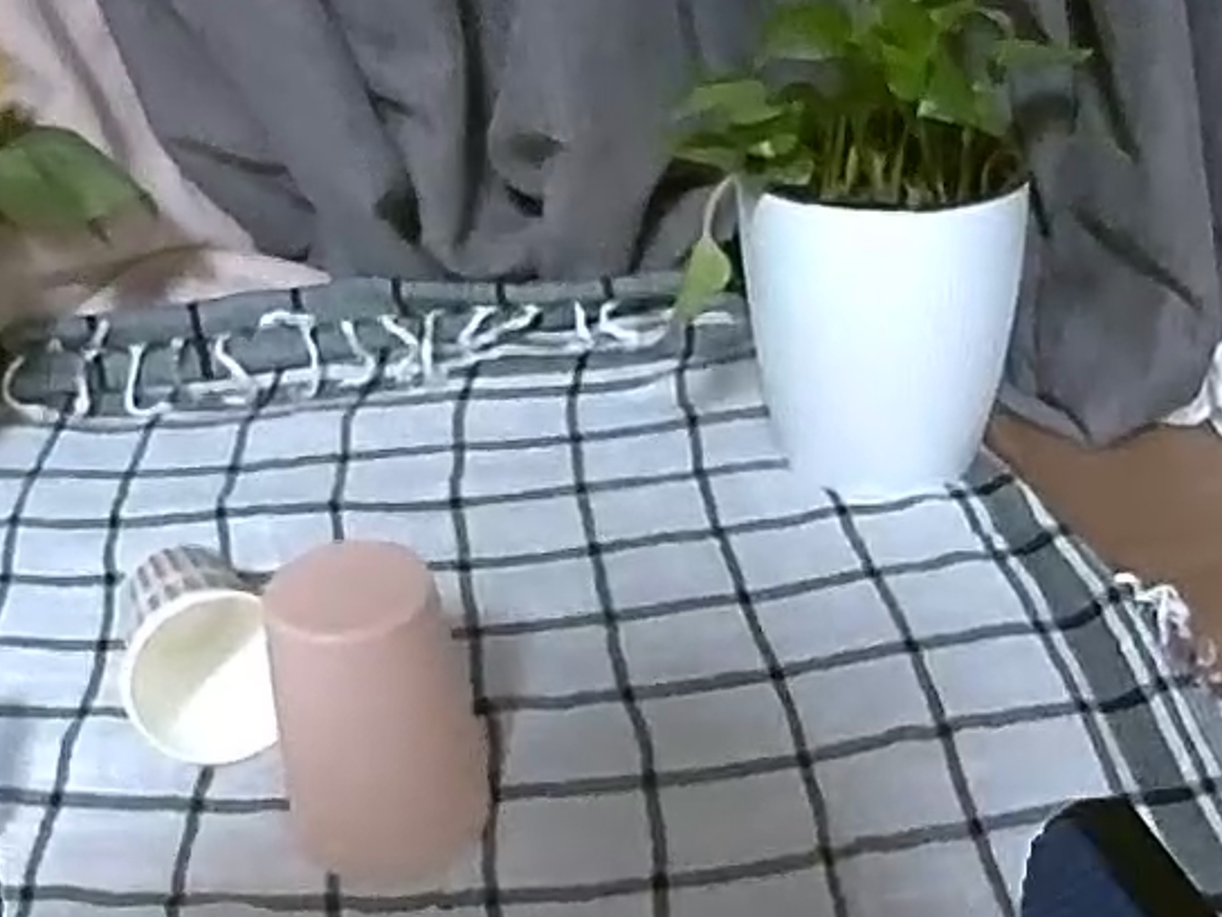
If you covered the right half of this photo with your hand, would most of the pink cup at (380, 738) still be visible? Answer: yes
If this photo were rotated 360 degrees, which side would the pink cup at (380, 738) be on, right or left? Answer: left
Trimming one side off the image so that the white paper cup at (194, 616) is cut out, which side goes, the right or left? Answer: left
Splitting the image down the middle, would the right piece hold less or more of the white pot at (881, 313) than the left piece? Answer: more
